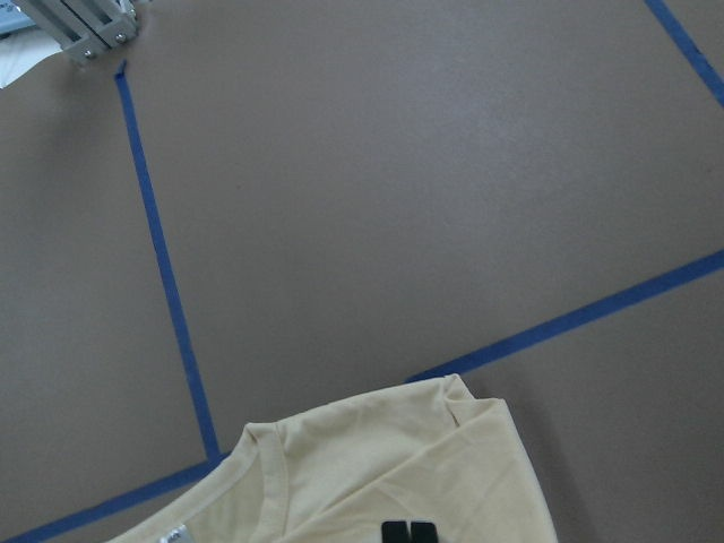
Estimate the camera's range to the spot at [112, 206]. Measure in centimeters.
42.8 centimeters
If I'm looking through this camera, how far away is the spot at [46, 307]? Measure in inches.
16.4 inches
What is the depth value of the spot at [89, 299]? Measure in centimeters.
40.8 centimeters
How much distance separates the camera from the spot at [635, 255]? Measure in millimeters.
322 millimeters
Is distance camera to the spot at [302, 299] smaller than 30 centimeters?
no
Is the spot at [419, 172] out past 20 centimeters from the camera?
yes
